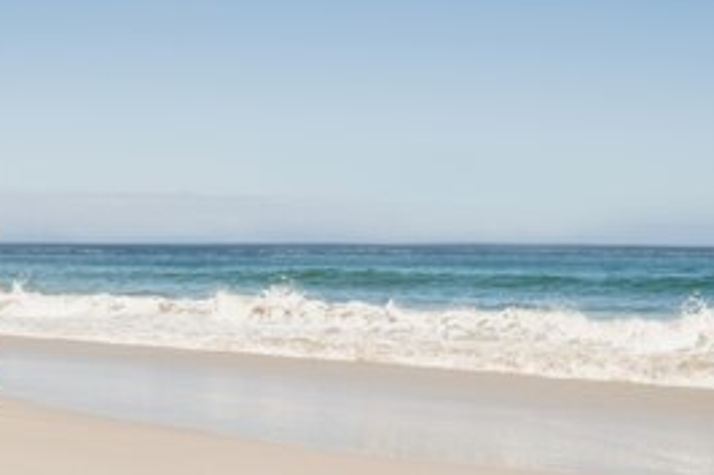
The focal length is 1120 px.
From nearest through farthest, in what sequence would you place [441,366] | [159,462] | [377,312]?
1. [159,462]
2. [441,366]
3. [377,312]

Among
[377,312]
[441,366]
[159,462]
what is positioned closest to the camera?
[159,462]

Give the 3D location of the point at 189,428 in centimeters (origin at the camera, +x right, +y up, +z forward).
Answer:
(-170, -194, 1117)

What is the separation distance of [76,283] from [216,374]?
39.3 m

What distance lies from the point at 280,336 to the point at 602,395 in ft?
29.0

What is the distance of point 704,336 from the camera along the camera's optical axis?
21.8 meters

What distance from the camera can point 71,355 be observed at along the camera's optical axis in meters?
18.8

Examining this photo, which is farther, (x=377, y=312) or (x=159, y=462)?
(x=377, y=312)

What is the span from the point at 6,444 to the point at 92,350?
1064 centimetres

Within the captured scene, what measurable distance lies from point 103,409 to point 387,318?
1478 centimetres

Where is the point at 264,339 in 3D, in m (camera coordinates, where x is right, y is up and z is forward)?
(-1.85, -2.03, 22.05)

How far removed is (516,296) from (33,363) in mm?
27494

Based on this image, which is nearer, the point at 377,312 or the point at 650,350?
the point at 650,350

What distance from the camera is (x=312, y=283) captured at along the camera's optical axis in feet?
169

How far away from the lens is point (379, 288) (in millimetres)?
46361

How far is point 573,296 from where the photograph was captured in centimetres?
4228

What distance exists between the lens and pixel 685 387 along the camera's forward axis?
16312 millimetres

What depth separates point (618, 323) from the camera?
80.6ft

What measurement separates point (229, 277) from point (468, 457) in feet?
156

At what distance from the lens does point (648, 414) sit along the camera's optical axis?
13418 millimetres

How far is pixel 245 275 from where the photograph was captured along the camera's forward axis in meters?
59.2

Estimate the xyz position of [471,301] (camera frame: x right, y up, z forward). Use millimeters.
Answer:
(3915, -2278, 39568)
